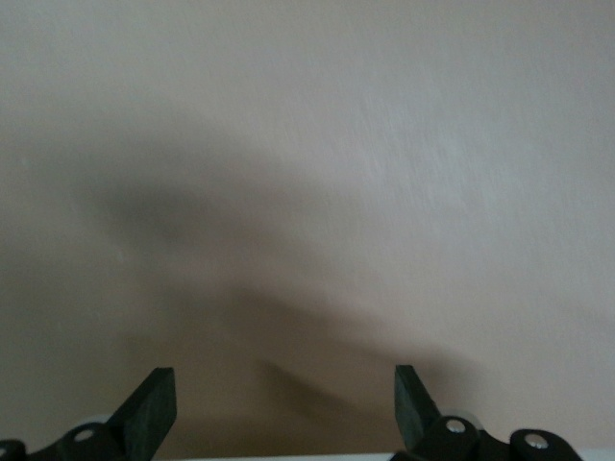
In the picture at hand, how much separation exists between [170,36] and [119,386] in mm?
183

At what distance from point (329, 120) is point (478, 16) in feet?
0.27

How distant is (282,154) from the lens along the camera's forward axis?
17.9cm

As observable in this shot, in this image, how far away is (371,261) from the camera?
0.620ft

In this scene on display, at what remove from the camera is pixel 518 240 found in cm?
18.6

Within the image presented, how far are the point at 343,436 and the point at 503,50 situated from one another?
0.703ft

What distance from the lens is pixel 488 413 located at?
205mm

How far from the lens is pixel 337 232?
0.611 feet

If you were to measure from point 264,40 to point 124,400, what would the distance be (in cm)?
20.2

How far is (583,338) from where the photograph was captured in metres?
0.20

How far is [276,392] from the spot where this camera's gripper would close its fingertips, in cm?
4.7

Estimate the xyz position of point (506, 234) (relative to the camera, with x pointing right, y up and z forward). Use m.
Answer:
(0.099, 0.000, 0.186)

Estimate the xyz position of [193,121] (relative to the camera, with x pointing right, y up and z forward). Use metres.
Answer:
(-0.056, 0.054, 0.177)

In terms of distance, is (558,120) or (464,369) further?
(464,369)

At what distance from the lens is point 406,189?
7.17 inches

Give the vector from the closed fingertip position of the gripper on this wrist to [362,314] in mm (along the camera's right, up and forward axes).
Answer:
(38, 21, 30)

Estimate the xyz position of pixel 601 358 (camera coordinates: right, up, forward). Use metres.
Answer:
(0.156, -0.067, 0.198)

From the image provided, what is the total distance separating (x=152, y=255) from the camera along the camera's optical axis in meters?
0.19

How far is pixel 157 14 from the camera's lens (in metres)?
0.17

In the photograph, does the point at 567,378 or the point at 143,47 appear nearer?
the point at 143,47

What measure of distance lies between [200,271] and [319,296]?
0.205 feet

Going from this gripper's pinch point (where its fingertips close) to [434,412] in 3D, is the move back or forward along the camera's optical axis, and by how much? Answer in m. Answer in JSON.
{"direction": "back", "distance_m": 0.050}

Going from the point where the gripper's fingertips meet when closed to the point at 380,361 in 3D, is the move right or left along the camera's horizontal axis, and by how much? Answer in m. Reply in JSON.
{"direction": "right", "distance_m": 0.048}

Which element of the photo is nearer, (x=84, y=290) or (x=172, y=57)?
(x=172, y=57)

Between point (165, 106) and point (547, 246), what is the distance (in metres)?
0.20
